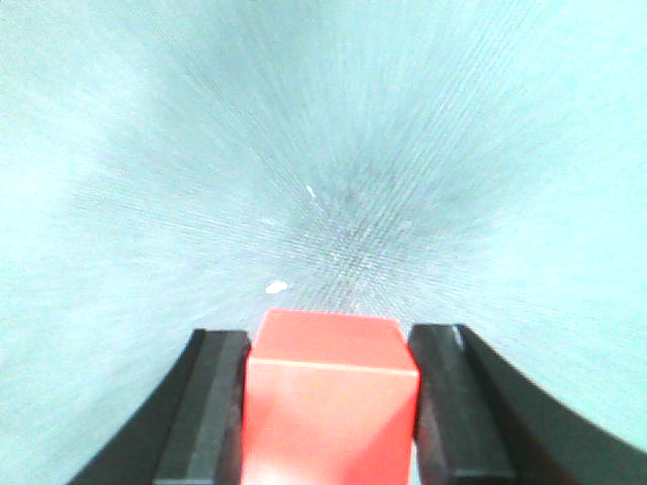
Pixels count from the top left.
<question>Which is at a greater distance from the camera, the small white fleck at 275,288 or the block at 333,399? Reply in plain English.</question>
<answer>Measured from the camera, the farther of the small white fleck at 275,288 and the block at 333,399 is the small white fleck.</answer>
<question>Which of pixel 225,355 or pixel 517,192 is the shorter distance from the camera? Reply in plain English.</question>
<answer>In this photo, of pixel 225,355 and pixel 517,192, the one closer to the camera is pixel 225,355.</answer>
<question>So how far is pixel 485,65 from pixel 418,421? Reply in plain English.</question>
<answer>The distance separating pixel 485,65 and pixel 418,421 is roughly 13.6 centimetres.</answer>
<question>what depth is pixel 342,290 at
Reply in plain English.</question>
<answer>The scene depth at pixel 342,290 is 18.4 centimetres.</answer>
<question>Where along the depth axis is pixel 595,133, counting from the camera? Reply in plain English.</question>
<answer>The z-distance from the camera to pixel 595,133 is 18.3 centimetres.</answer>
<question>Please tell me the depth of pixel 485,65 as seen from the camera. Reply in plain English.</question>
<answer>The camera sees pixel 485,65 at a depth of 18.4 centimetres.</answer>
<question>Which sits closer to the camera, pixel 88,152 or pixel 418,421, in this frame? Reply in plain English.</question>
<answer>Depth-wise, of pixel 88,152 and pixel 418,421, the nearer is pixel 418,421.</answer>
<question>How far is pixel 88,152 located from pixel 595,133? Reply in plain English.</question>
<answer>The straight-line distance between pixel 88,152 and pixel 595,133 is 18.5 centimetres.</answer>
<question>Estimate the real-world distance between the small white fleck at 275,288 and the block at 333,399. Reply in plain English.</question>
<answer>Between the small white fleck at 275,288 and the block at 333,399, the distance is 8.8 centimetres.</answer>
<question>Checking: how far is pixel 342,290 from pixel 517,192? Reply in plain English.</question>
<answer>In the real scene, pixel 342,290 and pixel 517,192 are separated by 7.3 centimetres, point to point.</answer>
